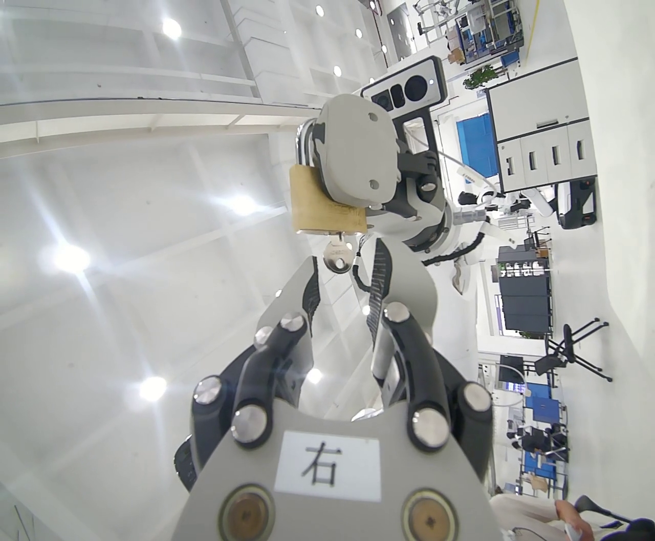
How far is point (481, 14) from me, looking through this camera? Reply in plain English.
Seen from the camera, point (481, 14) lies at a depth of 13.4 feet.
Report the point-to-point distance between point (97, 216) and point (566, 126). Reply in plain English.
Measured in 3D, the distance from point (97, 216) to point (566, 126) is 13.5 feet.
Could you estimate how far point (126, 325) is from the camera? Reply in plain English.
From the lens, point (126, 325) is about 8.1 feet away.
